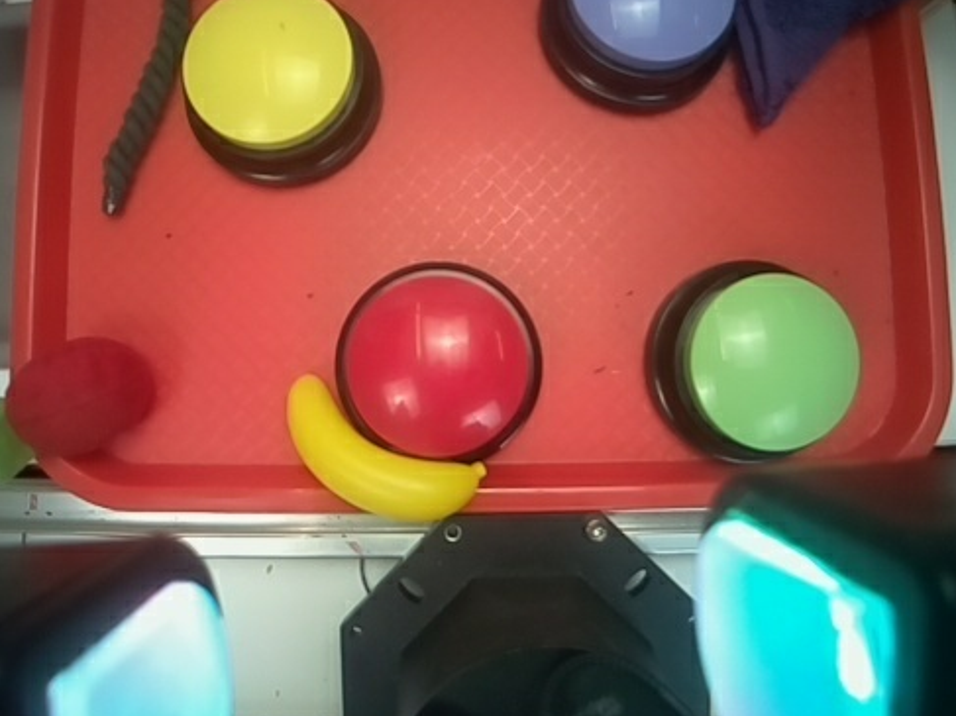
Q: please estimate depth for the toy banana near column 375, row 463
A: Approx. 25.1 cm
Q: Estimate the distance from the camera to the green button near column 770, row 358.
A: Approx. 25.0 cm
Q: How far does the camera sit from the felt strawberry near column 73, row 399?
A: Approx. 24.1 cm
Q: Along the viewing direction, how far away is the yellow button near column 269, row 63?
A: Approx. 25.2 cm
